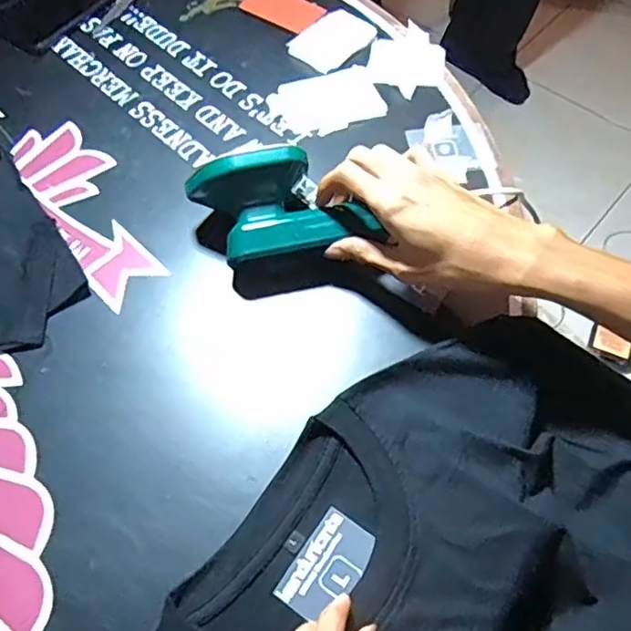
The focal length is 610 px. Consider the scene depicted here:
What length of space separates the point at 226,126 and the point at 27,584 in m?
0.41

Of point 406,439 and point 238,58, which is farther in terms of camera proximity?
point 238,58

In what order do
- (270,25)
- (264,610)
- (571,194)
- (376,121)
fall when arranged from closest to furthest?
(264,610) < (376,121) < (270,25) < (571,194)

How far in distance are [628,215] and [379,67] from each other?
0.84m

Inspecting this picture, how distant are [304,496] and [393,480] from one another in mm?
60

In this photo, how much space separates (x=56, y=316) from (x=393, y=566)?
1.027ft

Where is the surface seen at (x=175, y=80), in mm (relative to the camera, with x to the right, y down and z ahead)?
(-141, -236, 614)

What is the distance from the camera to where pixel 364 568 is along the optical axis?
38.1 cm

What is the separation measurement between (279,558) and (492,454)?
0.520 ft

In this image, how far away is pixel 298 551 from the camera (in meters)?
0.39

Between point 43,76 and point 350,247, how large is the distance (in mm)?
397

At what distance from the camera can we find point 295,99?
0.59m

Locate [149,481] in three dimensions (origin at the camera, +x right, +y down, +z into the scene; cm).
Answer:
(-11.4, 11.4, 41.8)

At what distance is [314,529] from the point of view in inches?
15.41

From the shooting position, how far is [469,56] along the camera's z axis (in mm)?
1371

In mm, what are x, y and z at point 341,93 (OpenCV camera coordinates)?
(25, -216, 595)

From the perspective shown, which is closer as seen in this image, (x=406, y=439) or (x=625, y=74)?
(x=406, y=439)

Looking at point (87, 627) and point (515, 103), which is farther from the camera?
point (515, 103)

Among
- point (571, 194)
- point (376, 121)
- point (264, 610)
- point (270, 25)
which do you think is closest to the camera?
point (264, 610)

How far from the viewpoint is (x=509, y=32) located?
1.41m

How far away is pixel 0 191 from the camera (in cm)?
52.2

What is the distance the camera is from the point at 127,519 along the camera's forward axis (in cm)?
40.5

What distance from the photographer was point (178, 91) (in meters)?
0.61
